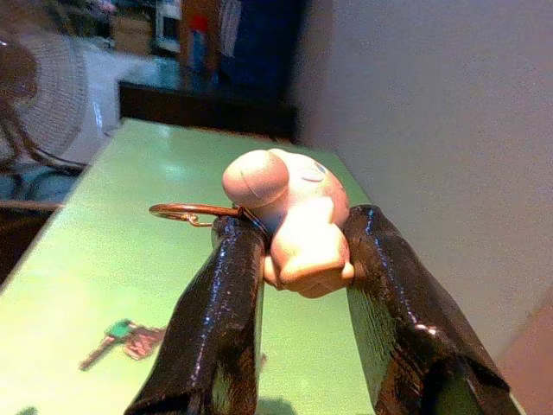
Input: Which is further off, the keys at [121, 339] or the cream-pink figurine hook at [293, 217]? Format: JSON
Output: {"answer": "keys"}
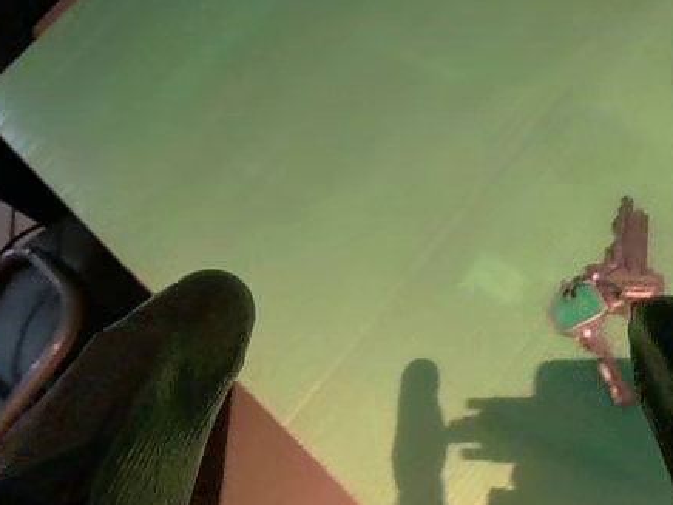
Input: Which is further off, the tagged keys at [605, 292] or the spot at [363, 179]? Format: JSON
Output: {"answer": "spot at [363, 179]"}
